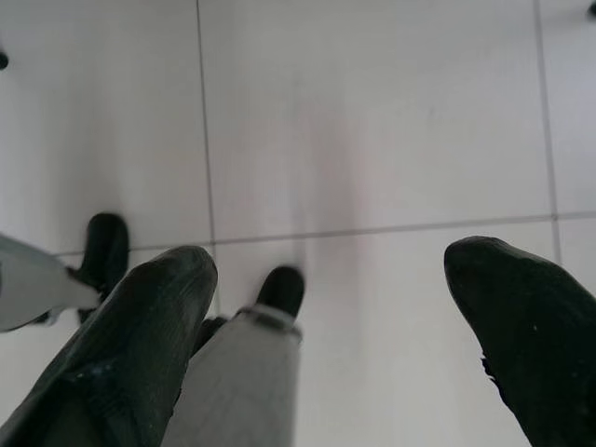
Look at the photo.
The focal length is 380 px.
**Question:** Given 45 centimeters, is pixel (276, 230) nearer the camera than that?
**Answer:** No.

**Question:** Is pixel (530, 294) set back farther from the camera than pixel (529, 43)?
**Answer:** No.

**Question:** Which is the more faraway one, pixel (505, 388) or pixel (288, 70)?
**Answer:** Pixel (288, 70).

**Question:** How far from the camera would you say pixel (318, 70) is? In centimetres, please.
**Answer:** 61.3 centimeters.

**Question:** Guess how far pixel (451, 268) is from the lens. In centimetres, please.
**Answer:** 9.8 centimeters.

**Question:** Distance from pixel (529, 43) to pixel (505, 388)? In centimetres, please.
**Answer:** 70.2 centimeters.

